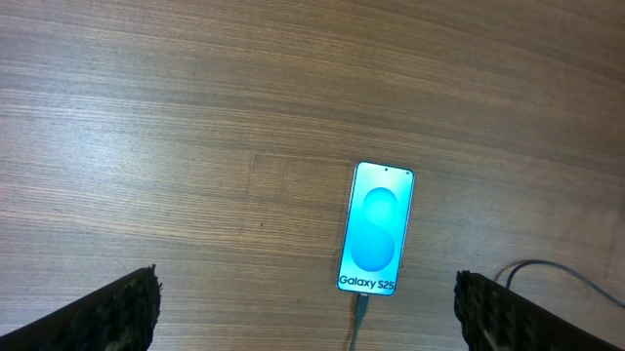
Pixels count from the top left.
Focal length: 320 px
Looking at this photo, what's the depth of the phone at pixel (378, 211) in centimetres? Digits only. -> 35.5
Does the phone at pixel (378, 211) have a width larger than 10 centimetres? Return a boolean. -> False
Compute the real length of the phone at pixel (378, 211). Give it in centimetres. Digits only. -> 14.5
